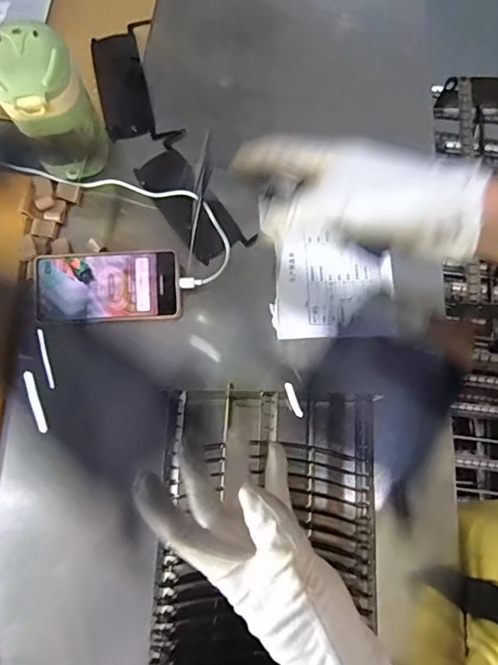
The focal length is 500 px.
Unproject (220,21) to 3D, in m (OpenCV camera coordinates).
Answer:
(-0.038, -0.399, 0.661)

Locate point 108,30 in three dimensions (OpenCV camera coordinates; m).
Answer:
(-0.187, -0.397, 0.673)

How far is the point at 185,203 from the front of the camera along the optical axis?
593mm

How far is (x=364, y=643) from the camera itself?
239mm

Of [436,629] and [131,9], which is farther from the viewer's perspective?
[131,9]

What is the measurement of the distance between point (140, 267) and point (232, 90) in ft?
0.91

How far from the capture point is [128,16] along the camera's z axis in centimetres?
66.9

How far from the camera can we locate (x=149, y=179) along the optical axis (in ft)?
1.97

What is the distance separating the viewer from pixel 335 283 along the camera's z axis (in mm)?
542

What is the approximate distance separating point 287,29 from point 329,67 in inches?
2.82

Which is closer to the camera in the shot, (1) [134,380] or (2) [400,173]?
(2) [400,173]

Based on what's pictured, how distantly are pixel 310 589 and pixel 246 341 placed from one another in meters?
0.52

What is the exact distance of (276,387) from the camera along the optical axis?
73.1 cm

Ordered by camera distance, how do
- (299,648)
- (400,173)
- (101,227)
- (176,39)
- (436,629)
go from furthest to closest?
(176,39)
(101,227)
(436,629)
(400,173)
(299,648)

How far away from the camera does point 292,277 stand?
0.55 metres

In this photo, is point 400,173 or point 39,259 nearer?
point 400,173

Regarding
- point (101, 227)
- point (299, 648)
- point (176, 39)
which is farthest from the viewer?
point (176, 39)

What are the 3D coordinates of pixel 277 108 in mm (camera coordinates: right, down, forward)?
(37, -290, 664)

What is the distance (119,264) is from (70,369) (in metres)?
0.17

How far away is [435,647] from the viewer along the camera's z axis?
478 millimetres

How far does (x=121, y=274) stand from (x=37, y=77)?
7.77 inches

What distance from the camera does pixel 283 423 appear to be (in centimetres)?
49.7

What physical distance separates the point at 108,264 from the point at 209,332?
0.21 m
